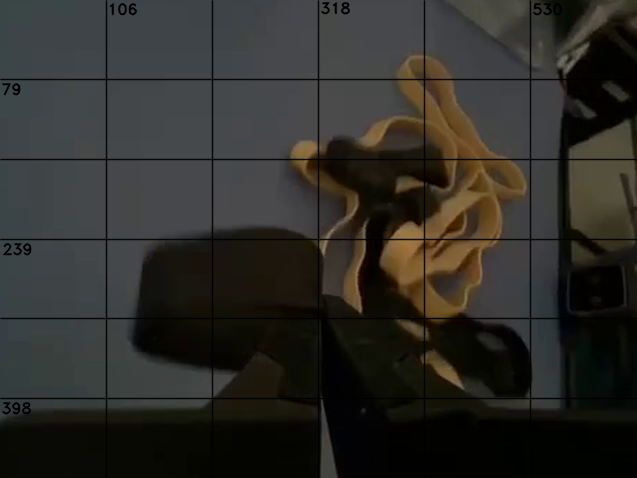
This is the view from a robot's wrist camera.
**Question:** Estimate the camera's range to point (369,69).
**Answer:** I'd say 14.9 in.

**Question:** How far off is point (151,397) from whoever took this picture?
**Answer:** Roughly 8.2 in.

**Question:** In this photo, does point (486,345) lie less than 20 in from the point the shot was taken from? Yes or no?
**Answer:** Yes.

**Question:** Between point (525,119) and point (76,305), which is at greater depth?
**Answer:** I think point (525,119).

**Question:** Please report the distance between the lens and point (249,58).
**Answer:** I'd say 12.3 in.

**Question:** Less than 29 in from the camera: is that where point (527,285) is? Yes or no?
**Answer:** Yes.

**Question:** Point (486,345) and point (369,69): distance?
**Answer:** Looks like 9.2 in.

